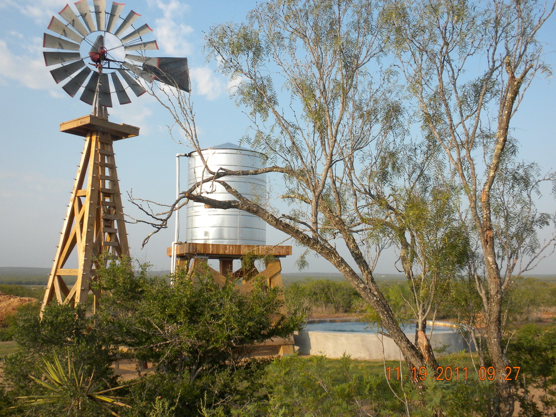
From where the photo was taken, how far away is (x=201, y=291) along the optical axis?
5113 mm

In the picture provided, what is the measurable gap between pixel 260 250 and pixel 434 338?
4.68 m

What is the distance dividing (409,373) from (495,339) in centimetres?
109

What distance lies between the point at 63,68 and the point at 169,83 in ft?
13.3

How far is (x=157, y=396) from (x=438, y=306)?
3.77 m

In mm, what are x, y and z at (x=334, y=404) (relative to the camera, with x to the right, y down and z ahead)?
(588, 2039, 4461)

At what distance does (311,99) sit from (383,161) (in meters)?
1.67

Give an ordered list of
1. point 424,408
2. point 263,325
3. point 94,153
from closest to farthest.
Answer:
1. point 424,408
2. point 263,325
3. point 94,153

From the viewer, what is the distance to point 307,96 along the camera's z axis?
5836 millimetres

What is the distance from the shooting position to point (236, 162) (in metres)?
8.99

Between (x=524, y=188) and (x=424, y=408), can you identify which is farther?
(x=524, y=188)

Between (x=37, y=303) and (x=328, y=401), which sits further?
(x=37, y=303)

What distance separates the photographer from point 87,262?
8289 millimetres

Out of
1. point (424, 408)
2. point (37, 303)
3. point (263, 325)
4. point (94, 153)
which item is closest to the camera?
point (424, 408)

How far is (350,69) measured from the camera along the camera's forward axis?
612cm

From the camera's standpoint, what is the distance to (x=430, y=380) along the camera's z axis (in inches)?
159

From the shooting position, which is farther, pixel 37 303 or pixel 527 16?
pixel 37 303

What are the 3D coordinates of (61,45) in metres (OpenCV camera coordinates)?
(-4.24, -3.19, 8.39)

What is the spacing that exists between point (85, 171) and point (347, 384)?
23.6ft

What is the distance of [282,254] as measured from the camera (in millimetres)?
9844

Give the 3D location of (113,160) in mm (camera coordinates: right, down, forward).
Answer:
(-3485, -1019, 9086)

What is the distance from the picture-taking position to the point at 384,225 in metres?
5.74

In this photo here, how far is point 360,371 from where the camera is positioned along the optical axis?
855 centimetres
